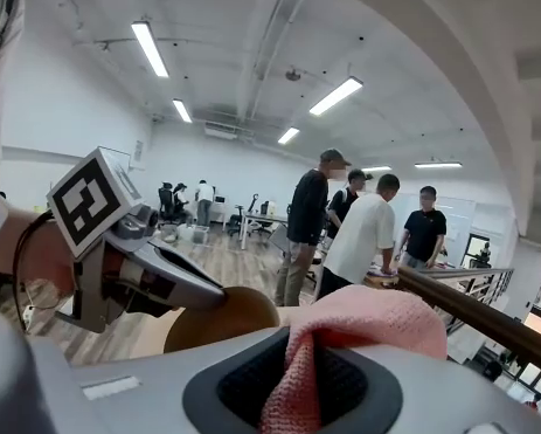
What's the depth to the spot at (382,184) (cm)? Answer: 128.9 centimeters
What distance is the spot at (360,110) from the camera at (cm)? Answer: 369.6 centimeters
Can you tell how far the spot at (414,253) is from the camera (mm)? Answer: 1639 millimeters
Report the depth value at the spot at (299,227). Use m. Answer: 1.560 meters
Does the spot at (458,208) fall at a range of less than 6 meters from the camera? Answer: yes
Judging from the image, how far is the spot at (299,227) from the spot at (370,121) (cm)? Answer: 427.7 centimeters
